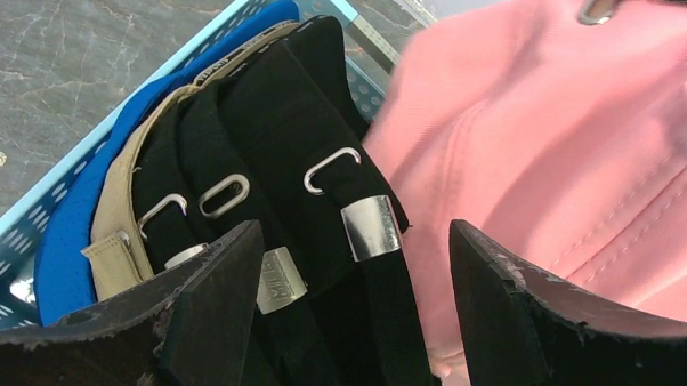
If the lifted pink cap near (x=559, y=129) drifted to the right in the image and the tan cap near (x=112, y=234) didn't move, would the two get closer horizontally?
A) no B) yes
A)
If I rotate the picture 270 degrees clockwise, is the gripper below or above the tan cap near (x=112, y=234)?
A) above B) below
A)
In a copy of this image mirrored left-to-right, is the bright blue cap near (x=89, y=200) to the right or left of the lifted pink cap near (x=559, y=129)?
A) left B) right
B)
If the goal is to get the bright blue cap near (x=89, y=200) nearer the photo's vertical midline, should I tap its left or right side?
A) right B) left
B)
